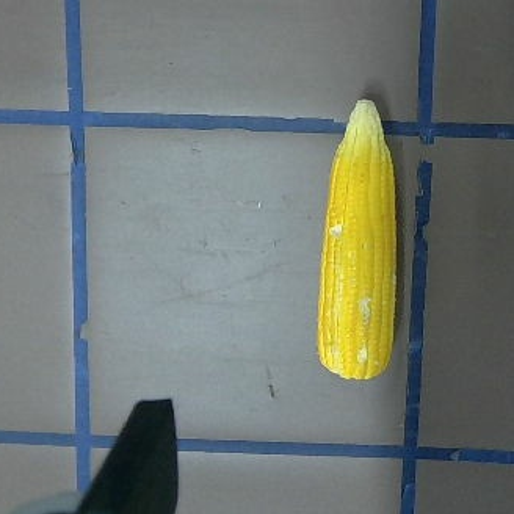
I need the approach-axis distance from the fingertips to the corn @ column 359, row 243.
About 29.2 centimetres
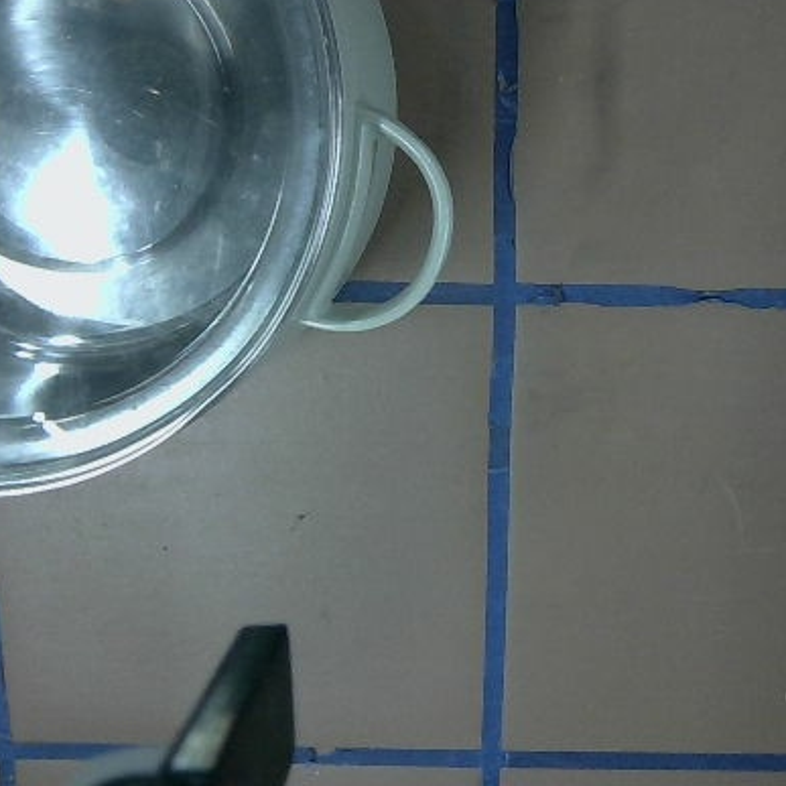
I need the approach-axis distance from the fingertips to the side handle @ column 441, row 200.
About 14.1 centimetres
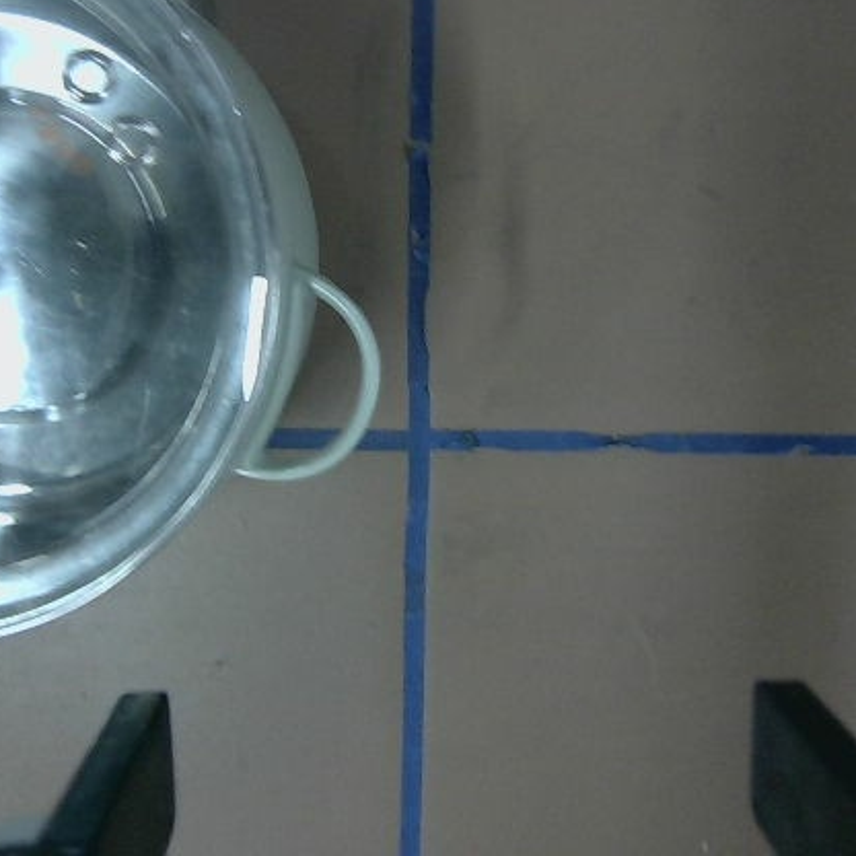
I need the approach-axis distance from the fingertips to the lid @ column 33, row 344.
About 24.0 centimetres
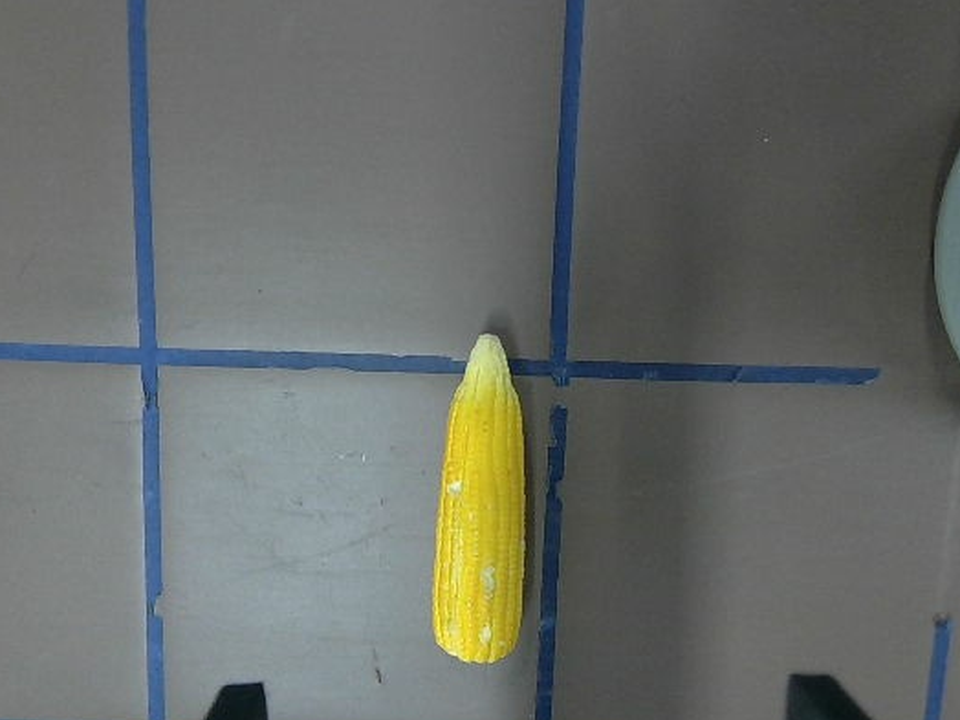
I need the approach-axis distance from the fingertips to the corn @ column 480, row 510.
About 28.9 centimetres
